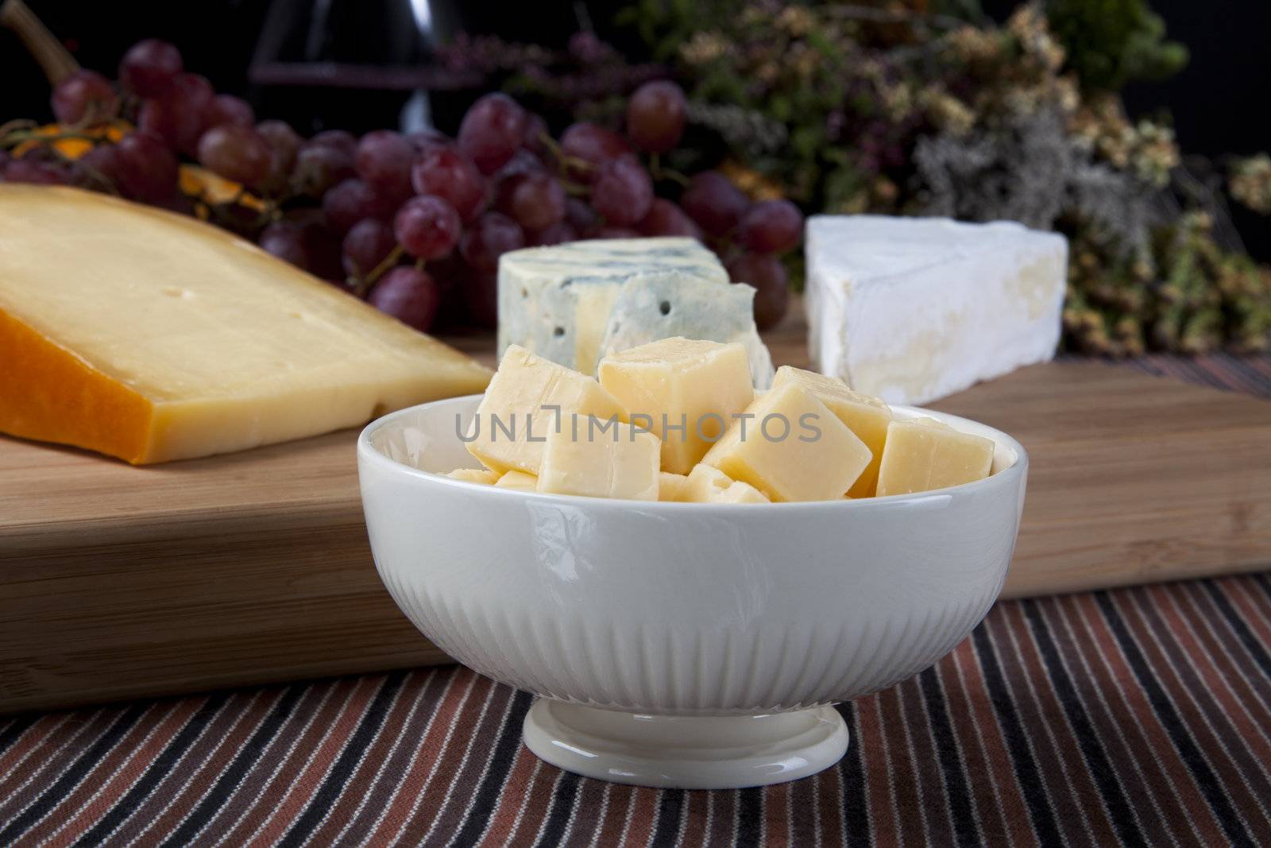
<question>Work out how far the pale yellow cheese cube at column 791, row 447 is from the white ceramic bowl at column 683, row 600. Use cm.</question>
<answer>roughly 3.6 cm</answer>
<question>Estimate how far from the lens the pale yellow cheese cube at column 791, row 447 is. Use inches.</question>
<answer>It's 14.7 in away.</answer>
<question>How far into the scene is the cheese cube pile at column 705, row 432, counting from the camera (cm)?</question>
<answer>Close to 39.3 cm.</answer>
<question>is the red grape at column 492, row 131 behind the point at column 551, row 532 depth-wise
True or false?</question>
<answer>true</answer>
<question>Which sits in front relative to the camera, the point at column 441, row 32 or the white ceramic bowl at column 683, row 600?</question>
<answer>The white ceramic bowl at column 683, row 600 is closer to the camera.</answer>
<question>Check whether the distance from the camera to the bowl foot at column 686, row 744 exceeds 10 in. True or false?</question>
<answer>true</answer>
